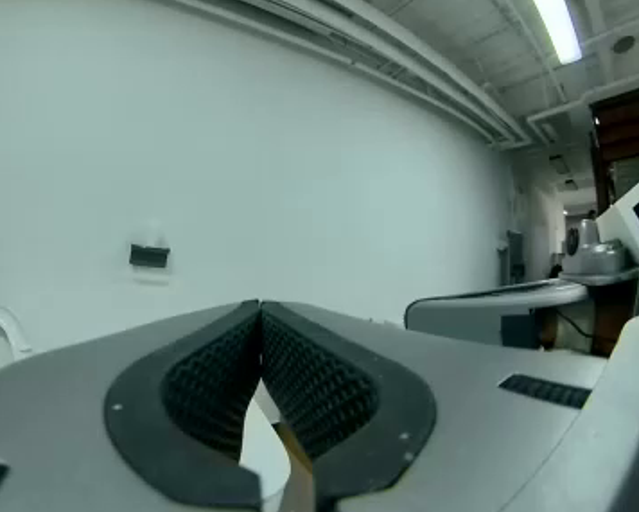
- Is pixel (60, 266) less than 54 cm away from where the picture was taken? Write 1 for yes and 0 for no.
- 0
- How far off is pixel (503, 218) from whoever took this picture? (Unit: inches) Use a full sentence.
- Seen from the camera, pixel (503, 218) lies at a depth of 149.3 in.
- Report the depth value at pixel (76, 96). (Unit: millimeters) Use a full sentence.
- The camera sees pixel (76, 96) at a depth of 776 mm.
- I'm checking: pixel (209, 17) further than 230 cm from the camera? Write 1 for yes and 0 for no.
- 0
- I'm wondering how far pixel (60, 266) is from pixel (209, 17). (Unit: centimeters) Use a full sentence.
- Measured in 3D, the distance from pixel (209, 17) to pixel (60, 266) is 161.7 cm.
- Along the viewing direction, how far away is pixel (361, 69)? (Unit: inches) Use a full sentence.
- Pixel (361, 69) has a depth from the camera of 71.1 in.
